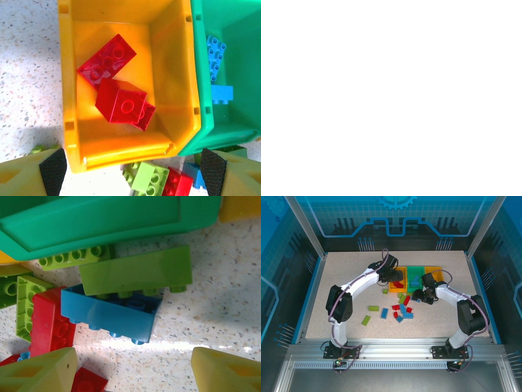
As seen in the photo, which lies farther from the camera: the spot at pixel column 84, row 5 or the green container @ column 255, row 80? -> green container @ column 255, row 80
Estimate the distance that separates the spot at pixel column 117, row 187 and the green container @ column 255, row 80. (in m) Just the number. -> 0.222
From the camera's point of view, which is nearer: the spot at pixel column 224, row 124 or the spot at pixel column 48, row 80? -> spot at pixel column 48, row 80
Out of the spot at pixel column 236, row 69 and the spot at pixel column 119, row 83, which one is the farther away? -> spot at pixel column 236, row 69
Give me the depth of the spot at pixel column 117, row 187. (in m) Just the number. -> 0.224
Please report the distance between the lens and the spot at pixel column 147, row 80. (in m) Just the number. -> 0.234
Estimate, in the real 3D scene, the distance from the spot at pixel column 48, row 80 to the spot at pixel column 236, row 69. (in m) Just the number. -> 0.250
